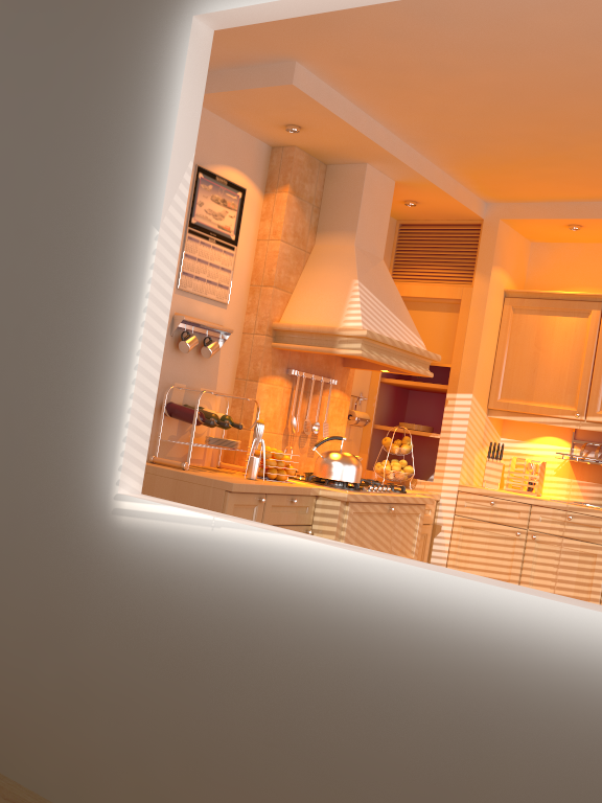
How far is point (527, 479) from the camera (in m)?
5.785
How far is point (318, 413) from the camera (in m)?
5.233
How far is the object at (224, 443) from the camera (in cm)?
461.4
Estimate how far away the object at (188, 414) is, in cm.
438.9
